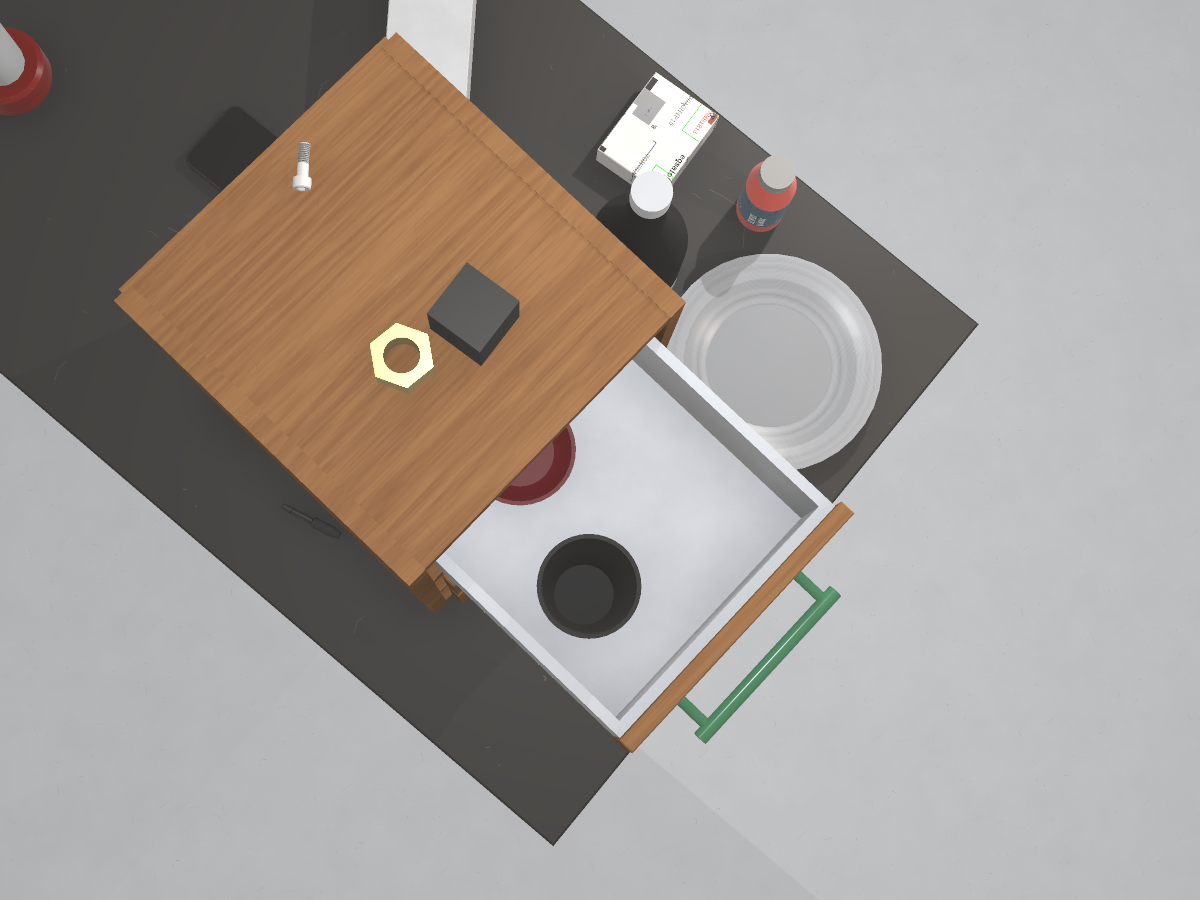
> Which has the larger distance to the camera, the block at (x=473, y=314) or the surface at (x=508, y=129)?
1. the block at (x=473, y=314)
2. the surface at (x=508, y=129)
2
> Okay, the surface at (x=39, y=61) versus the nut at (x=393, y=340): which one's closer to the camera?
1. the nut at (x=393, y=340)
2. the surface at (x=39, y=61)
1
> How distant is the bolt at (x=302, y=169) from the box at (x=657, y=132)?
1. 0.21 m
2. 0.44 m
2
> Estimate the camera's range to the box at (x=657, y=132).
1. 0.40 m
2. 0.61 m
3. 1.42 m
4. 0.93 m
3
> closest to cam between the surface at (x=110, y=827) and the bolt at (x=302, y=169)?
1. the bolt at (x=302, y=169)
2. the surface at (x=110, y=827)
1
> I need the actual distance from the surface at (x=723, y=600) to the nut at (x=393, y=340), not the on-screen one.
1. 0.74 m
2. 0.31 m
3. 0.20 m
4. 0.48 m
2
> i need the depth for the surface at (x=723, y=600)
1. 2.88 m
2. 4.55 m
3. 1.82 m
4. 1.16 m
4
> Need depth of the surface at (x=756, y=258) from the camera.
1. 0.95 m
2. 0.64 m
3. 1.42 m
3
